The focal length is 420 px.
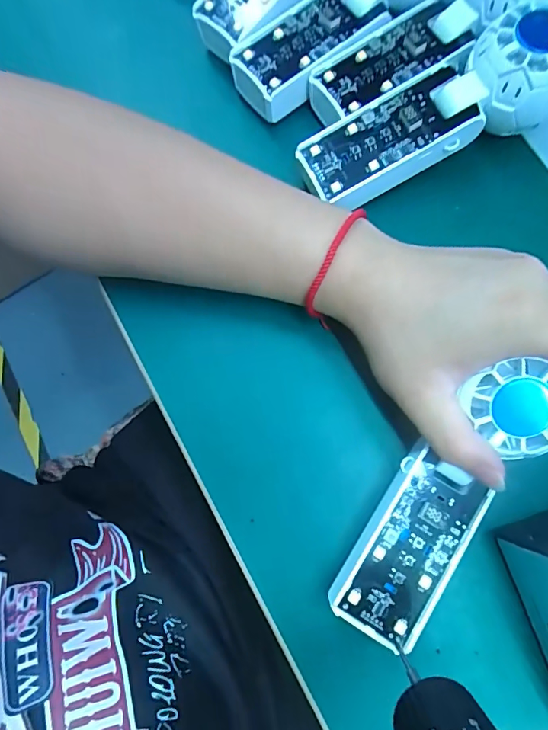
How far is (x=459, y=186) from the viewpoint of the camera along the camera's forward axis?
288 mm

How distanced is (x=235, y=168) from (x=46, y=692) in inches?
11.57

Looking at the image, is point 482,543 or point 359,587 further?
point 482,543

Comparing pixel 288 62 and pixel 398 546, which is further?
pixel 288 62

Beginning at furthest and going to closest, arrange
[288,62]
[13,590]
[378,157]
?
[288,62] > [378,157] > [13,590]

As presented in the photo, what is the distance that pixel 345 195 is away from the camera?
25.7 cm

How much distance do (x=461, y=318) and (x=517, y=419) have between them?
0.181ft

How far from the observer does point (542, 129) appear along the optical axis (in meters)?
0.271

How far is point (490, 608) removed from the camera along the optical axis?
0.223 m

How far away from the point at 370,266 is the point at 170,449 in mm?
274

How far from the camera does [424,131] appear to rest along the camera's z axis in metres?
0.254

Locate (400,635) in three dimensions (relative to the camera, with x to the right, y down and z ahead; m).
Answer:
(0.064, 0.136, 0.202)

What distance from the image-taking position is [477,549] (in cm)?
23.2

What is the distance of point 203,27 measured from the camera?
11.80 inches

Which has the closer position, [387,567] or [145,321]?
[387,567]

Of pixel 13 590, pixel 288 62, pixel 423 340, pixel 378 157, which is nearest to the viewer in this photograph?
pixel 423 340

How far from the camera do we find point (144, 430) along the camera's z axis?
15.96 inches

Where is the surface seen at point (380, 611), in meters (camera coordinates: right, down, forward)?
(0.054, 0.125, 0.205)

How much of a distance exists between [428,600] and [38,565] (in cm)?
20.6

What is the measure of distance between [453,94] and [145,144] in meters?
0.180

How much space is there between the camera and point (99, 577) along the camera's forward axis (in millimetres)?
249

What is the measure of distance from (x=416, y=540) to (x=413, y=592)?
0.026 metres

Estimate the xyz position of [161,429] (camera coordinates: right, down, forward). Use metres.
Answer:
(-0.106, 0.062, 0.406)
